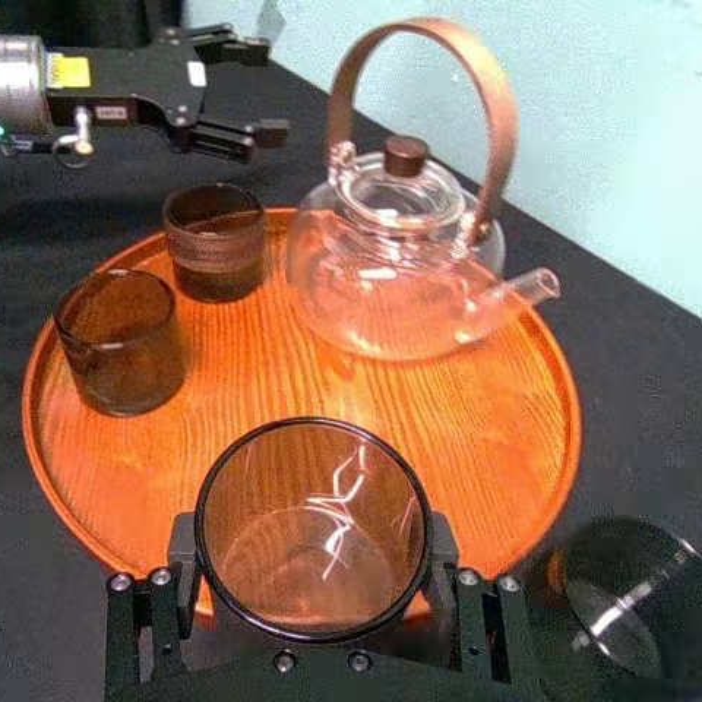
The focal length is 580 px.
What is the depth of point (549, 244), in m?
0.479
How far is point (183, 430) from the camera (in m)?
0.333
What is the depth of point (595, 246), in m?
0.481
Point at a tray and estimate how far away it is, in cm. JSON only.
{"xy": [492, 424], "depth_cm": 33.9}
